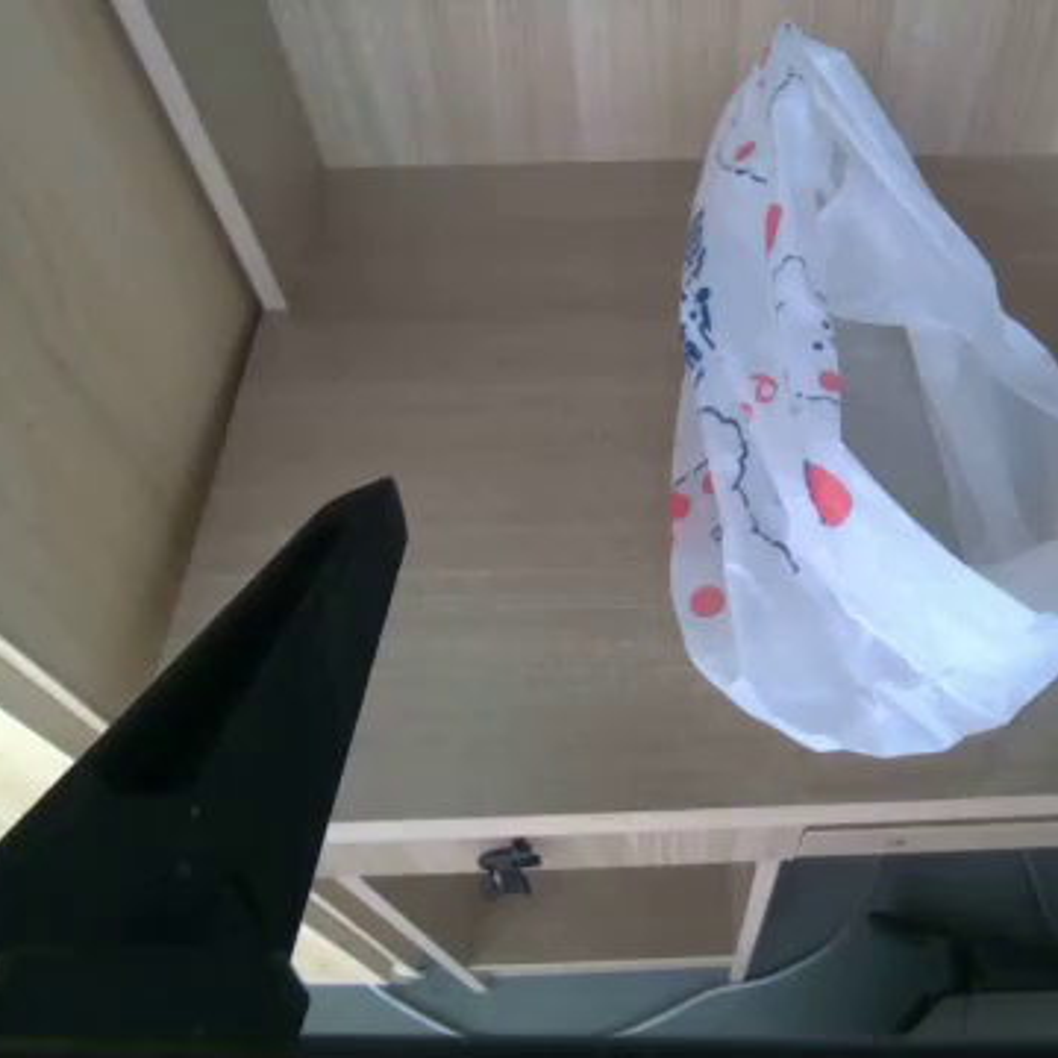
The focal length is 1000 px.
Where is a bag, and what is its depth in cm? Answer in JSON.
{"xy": [891, 592], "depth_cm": 38.8}
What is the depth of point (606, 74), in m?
0.630
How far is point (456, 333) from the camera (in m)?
0.598
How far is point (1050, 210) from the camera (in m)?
0.661
